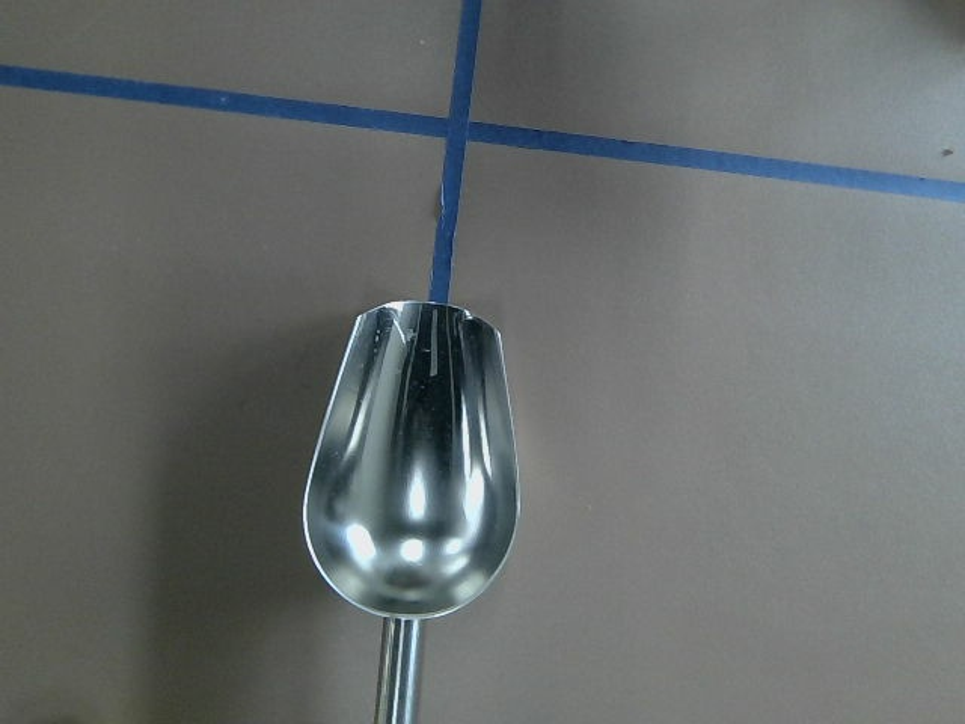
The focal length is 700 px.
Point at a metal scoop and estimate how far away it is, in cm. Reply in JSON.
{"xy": [413, 489], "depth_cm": 32.5}
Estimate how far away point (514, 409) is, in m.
0.361
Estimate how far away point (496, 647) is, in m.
0.359
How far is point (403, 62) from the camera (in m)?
0.354
